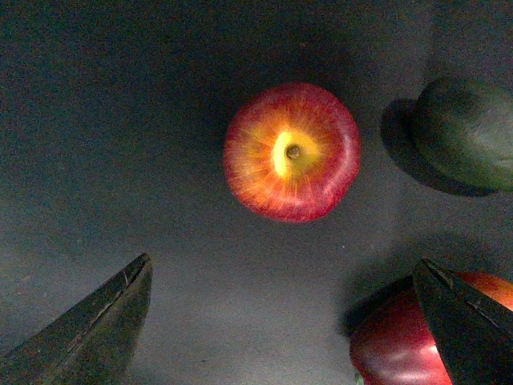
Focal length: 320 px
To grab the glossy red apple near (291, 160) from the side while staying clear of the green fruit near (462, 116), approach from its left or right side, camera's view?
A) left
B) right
A
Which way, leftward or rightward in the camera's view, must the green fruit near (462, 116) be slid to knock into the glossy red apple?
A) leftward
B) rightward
A
